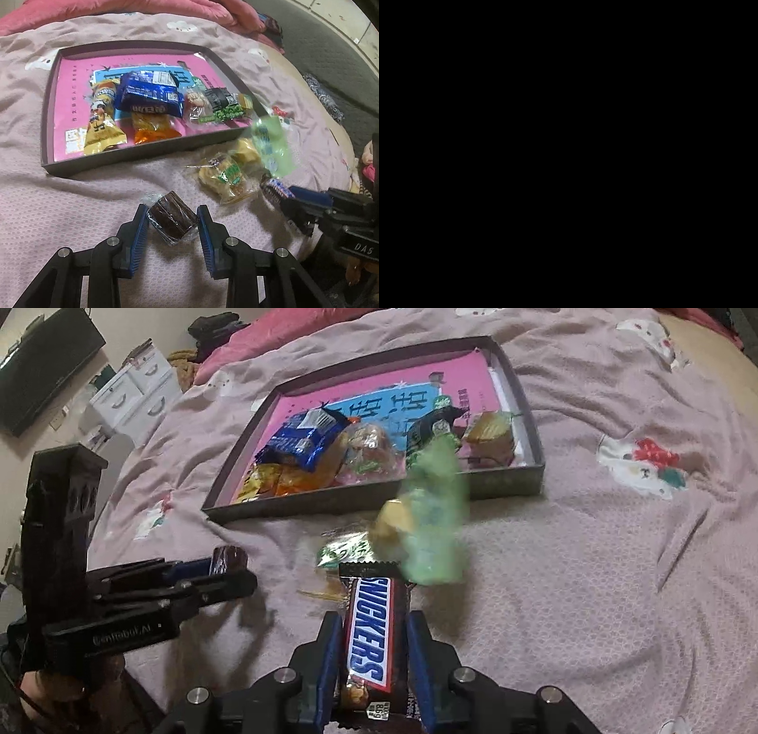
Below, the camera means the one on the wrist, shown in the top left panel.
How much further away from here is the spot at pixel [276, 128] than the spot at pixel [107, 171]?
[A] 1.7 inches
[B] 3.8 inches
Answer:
[A]
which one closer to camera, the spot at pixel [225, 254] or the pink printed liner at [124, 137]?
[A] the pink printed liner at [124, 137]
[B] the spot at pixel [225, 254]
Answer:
[B]
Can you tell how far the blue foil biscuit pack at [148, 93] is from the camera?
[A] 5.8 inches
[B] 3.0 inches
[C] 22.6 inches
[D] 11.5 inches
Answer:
[A]
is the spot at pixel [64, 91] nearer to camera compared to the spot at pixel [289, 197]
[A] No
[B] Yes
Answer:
[A]
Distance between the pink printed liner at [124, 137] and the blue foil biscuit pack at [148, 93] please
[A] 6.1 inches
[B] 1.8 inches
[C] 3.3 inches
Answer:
[B]
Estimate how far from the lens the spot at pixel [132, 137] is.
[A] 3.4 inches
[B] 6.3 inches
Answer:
[B]
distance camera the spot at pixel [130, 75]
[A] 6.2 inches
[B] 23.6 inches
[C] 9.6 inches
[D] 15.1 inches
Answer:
[A]
